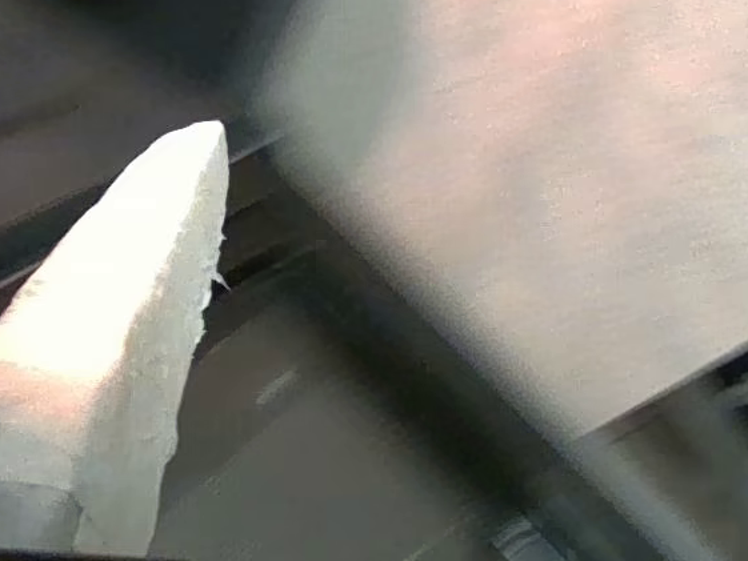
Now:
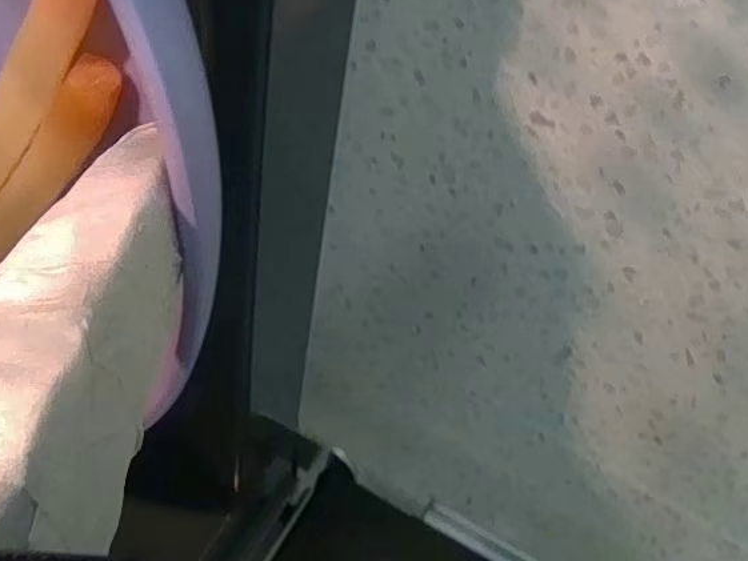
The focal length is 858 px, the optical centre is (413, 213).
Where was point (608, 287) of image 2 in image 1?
[495, 18]
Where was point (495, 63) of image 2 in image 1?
out of view
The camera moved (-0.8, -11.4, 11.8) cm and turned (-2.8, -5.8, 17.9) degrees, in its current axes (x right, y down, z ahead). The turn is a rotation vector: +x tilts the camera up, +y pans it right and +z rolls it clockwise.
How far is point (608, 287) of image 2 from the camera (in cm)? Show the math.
In image 1: (495, 18)
Lens distortion: small
Without the rotation = (495, 18) rotated by (2.8, 5.8, -17.9) degrees = (511, -58)
Disparity in y = -58 − 287 = -345 px
Pixels from centre = -58 − 213 = -271 px
Depth = (focal length × move down − pixels from centre × move ahead) ÷ disparity = (858 × (-11.4) − (-271) × 11.8) ÷ (-345) = (-9781.2 − (-3197.8)) ÷ (-345) = -6583.4 ÷ (-345) = 19.1 cm
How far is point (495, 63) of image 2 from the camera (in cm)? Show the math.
In image 1: out of view, so can't triangulate
Depth by eye ≈ 16.8 cm
